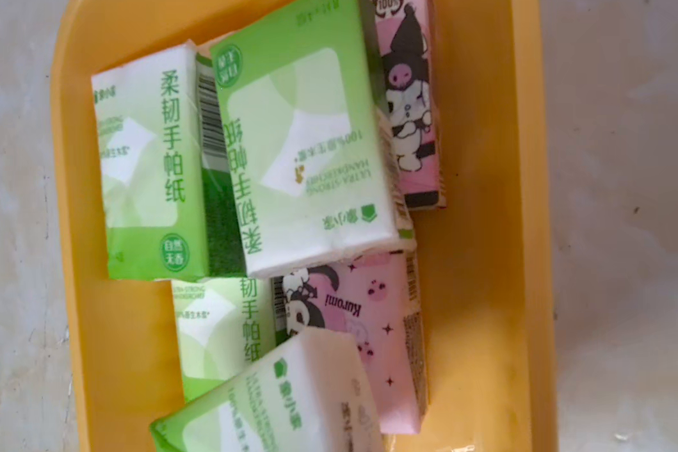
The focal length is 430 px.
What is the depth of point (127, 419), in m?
0.18
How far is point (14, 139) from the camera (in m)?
0.28
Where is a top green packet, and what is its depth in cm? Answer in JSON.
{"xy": [298, 66], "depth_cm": 12.9}
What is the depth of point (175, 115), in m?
0.15
